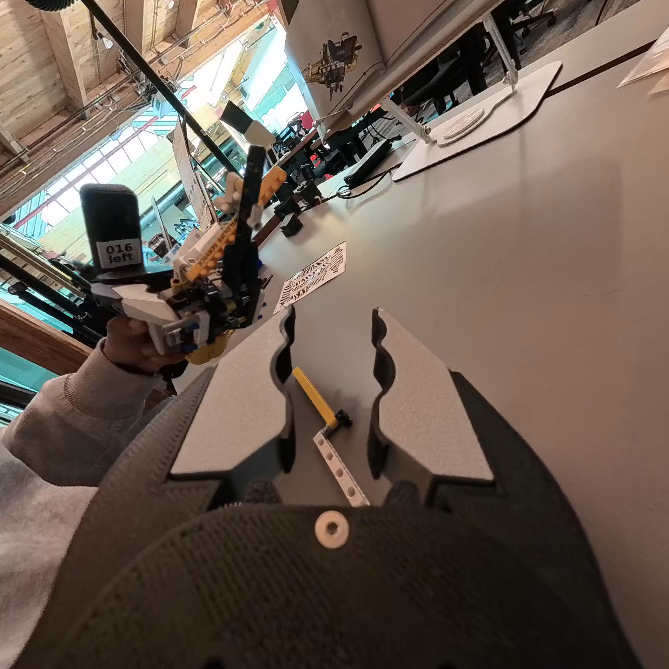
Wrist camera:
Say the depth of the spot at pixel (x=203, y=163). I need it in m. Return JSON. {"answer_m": 4.978}
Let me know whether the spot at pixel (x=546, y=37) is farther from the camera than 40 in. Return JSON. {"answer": true}
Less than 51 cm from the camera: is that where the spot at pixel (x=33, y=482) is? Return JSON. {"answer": true}
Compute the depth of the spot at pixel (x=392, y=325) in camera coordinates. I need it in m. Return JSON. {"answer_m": 0.117}
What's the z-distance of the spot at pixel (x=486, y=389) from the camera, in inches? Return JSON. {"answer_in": 6.6}
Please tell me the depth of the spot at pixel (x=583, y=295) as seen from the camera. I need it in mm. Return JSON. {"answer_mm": 169}
